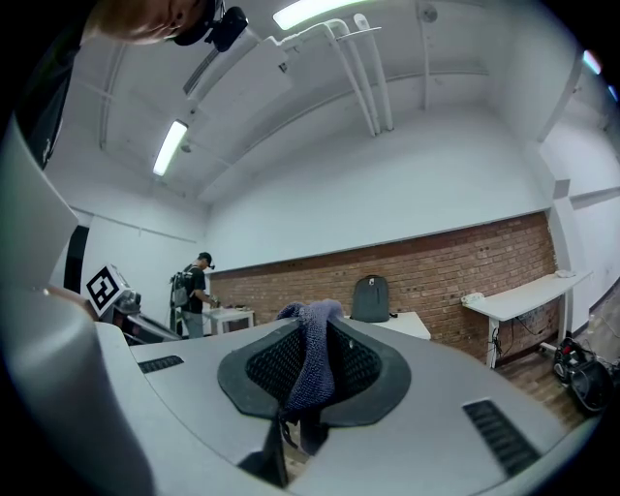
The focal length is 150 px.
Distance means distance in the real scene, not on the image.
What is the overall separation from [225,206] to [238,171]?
2.850 ft

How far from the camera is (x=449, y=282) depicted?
101.6 centimetres

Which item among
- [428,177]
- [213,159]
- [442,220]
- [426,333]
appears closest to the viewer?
[426,333]

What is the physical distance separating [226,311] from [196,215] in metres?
2.613

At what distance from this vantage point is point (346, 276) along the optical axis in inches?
58.80

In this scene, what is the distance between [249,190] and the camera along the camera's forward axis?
8.053 feet

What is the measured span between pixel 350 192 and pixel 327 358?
160.7cm

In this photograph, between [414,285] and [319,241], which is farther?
[319,241]

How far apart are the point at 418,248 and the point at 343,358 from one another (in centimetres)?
146.9

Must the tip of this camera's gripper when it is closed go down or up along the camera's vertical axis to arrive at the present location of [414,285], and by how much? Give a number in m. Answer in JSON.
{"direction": "down", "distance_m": 0.299}

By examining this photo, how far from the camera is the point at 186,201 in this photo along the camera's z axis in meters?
2.738

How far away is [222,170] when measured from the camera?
7.650ft

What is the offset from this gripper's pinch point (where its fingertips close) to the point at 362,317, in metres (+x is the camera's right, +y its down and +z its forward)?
(0.365, 0.501, 0.951)

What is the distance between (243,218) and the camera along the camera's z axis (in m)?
2.358

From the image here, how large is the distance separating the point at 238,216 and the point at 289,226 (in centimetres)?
128.4

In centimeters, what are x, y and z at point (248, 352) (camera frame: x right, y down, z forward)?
(-3.0, 4.6, 5.3)

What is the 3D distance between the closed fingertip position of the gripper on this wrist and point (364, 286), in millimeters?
1298

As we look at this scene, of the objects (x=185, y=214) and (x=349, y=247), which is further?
(x=185, y=214)

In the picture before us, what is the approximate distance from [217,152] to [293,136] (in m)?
1.374

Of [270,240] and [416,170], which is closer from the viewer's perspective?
[416,170]

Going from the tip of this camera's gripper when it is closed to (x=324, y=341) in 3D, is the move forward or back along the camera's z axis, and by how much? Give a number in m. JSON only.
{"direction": "back", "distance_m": 0.019}

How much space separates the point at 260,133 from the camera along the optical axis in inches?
71.09

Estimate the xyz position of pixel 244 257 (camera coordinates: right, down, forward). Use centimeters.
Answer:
(-112.5, 16.6, 213.9)

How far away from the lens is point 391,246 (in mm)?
1336

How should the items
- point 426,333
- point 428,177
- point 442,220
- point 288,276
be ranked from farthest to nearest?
point 288,276 > point 428,177 > point 442,220 > point 426,333

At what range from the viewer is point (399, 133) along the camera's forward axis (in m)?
1.342

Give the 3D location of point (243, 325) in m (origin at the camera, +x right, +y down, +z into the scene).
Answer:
(-1.141, 1.222, 1.984)
